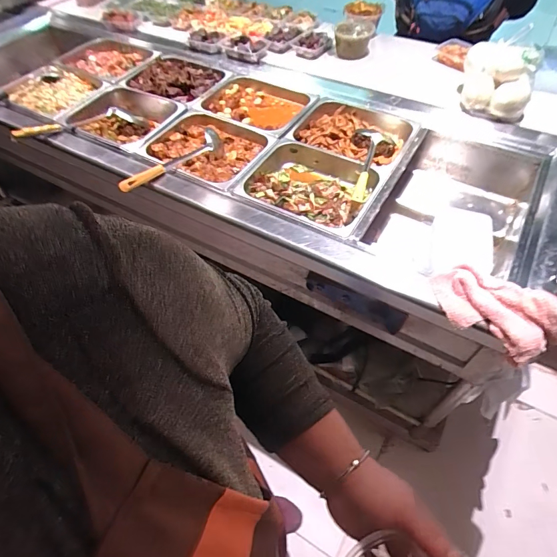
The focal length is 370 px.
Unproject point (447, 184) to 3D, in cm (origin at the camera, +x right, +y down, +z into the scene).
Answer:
(52.2, -28.9, 115.1)

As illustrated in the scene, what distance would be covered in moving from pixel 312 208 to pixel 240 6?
0.935 metres

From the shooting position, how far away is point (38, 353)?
0.159 metres

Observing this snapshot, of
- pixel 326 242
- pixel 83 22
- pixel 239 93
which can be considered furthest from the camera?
pixel 83 22

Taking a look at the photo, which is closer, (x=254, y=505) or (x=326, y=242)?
(x=254, y=505)

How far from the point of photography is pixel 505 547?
1104 mm

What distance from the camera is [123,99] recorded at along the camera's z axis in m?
1.198

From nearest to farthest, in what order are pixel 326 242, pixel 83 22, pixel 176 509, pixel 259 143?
pixel 176 509 < pixel 326 242 < pixel 259 143 < pixel 83 22

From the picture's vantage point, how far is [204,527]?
19.5 centimetres

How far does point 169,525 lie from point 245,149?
0.990m

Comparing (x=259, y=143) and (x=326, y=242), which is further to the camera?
(x=259, y=143)

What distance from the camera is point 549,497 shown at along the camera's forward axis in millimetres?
1194

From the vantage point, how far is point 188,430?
0.201 meters

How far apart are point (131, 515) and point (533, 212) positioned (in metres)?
0.983

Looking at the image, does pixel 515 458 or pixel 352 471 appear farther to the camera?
pixel 515 458

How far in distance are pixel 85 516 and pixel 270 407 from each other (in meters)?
0.246

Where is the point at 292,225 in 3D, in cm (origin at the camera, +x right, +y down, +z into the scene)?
(3.1, -11.9, 83.8)

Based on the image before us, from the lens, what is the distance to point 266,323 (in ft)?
1.317

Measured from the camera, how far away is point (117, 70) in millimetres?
1260

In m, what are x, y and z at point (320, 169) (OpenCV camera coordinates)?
(0.115, -0.295, 1.010)

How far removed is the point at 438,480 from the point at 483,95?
119.1 centimetres

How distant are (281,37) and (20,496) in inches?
56.66

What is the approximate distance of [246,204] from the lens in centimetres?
88.0
